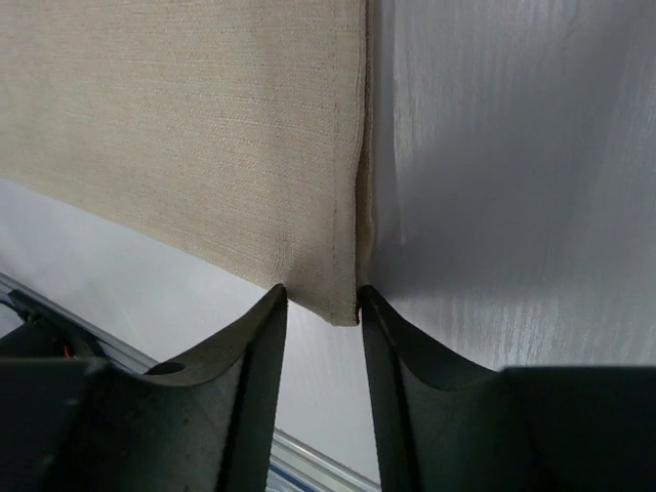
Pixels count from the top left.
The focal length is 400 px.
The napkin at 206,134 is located 7.3 centimeters from the end effector's fingertips.
